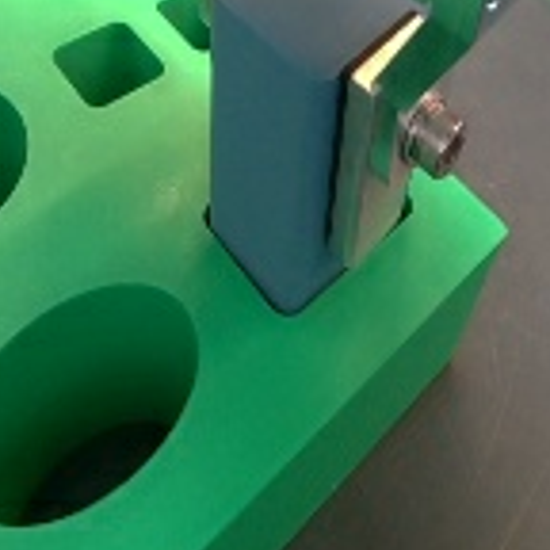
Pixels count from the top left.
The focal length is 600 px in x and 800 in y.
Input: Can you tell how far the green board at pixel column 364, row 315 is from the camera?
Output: 15.3 centimetres
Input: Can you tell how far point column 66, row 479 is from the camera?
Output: 17.2 centimetres
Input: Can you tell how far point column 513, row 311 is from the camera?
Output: 22.4 centimetres
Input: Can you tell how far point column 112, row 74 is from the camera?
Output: 21.3 centimetres
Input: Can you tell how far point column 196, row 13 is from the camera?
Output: 22.9 centimetres
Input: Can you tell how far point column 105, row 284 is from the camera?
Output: 14.8 centimetres
